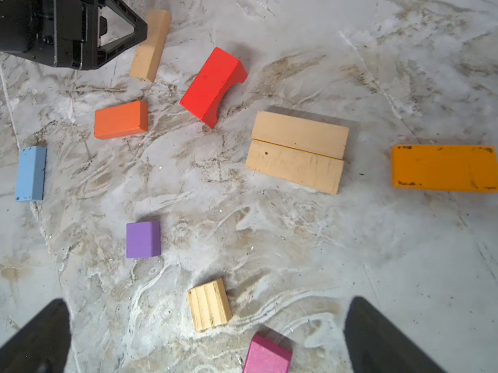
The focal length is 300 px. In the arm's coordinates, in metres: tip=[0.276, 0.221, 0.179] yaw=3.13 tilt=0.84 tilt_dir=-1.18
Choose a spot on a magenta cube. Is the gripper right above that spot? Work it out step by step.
Magenta cube: pixel (269, 359)
Going straight down, the gripper lands at: (287, 267)
Gap right in the picture ~ -0.015 m
Gap up in the picture ~ -0.058 m
Picture right, in the arm's axes = (cos(yaw), sin(yaw)) = (cos(3.13), sin(3.13)) = (-1.000, 0.012)
Picture up, in the arm's axes = (-sin(yaw), cos(yaw)) = (-0.012, -1.000)
Move = gap right * picture right + gap up * picture up = -0.015 * (-1.000, 0.012) + (-0.058) * (-0.012, -1.000) = (0.016, 0.058) m
Goal = tip + move = (0.276, 0.221) + (0.016, 0.058) = (0.292, 0.279) m
Length of the move = sqrt(0.016**2 + 0.058**2) = 0.060 m
Lined up (within 0.02 m)? 0.060 >= 0.02, so no
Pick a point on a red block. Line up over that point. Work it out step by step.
Red block: pixel (222, 73)
Going straight down, the gripper lands at: (287, 267)
Gap right in the picture ~ -0.039 m
Gap up in the picture ~ 0.153 m
Picture right, in the arm's axes = (cos(yaw), sin(yaw)) = (cos(3.13), sin(3.13)) = (-1.000, 0.012)
Picture up, in the arm's axes = (-sin(yaw), cos(yaw)) = (-0.012, -1.000)
Move = gap right * picture right + gap up * picture up = -0.039 * (-1.000, 0.012) + 0.153 * (-0.012, -1.000) = (0.037, -0.153) m
Goal = tip + move = (0.276, 0.221) + (0.037, -0.153) = (0.313, 0.068) m
Length of the move = sqrt(0.037**2 + (-0.153)**2) = 0.157 m
Lined up to begin with (within 0.02 m)? 0.157 >= 0.02, so no
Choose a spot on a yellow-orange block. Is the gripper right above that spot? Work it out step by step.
Yellow-orange block: pixel (437, 167)
Going straight down, the gripper lands at: (287, 267)
Gap right in the picture ~ 0.109 m
Gap up in the picture ~ 0.063 m
Picture right, in the arm's axes = (cos(yaw), sin(yaw)) = (cos(3.13), sin(3.13)) = (-1.000, 0.012)
Picture up, in the arm's axes = (-sin(yaw), cos(yaw)) = (-0.012, -1.000)
Move = gap right * picture right + gap up * picture up = 0.109 * (-1.000, 0.012) + 0.063 * (-0.012, -1.000) = (-0.110, -0.062) m
Goal = tip + move = (0.276, 0.221) + (-0.110, -0.062) = (0.166, 0.159) m
Length of the move = sqrt((-0.110)**2 + (-0.062)**2) = 0.126 m
Lined up (within 0.02 m)? 0.126 >= 0.02, so no
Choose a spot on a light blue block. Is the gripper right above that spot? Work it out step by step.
Light blue block: pixel (33, 156)
Going straight down, the gripper lands at: (287, 267)
Gap right in the picture ~ -0.283 m
Gap up in the picture ~ 0.111 m
Picture right, in the arm's axes = (cos(yaw), sin(yaw)) = (cos(3.13), sin(3.13)) = (-1.000, 0.012)
Picture up, in the arm's axes = (-sin(yaw), cos(yaw)) = (-0.012, -1.000)
Move = gap right * picture right + gap up * picture up = -0.283 * (-1.000, 0.012) + 0.111 * (-0.012, -1.000) = (0.282, -0.114) m
Goal = tip + move = (0.276, 0.221) + (0.282, -0.114) = (0.558, 0.107) m
Length of the move = sqrt(0.282**2 + (-0.114)**2) = 0.304 m
Lined up (within 0.02 m)? 0.304 >= 0.02, so no
